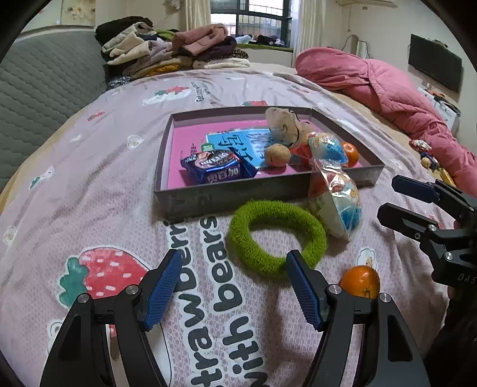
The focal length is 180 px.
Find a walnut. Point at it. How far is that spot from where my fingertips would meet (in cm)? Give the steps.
Where the fingertips would meet: pixel (235, 252), depth ≈ 13.1 cm
Walnut: pixel (277, 155), depth ≈ 20.6 cm
Ahead = object depth − fingertip depth = 20.6 − 13.1 = 7.5 cm
Right of the fingertips ≈ 4.9 cm
Down from the fingertips ≈ -9.2 cm
Straight-line distance = √(ahead² + right² + down²) = √(7.5² + 4.9² + (-9.2)²) = 12.8 cm
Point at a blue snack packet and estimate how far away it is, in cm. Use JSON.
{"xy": [218, 167], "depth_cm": 18.2}
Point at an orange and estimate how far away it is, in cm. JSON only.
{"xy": [351, 153], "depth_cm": 21.2}
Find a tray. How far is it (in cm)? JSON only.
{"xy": [262, 194], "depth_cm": 18.1}
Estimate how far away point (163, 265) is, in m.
0.10
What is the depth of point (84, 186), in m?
0.20
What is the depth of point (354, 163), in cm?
21.6
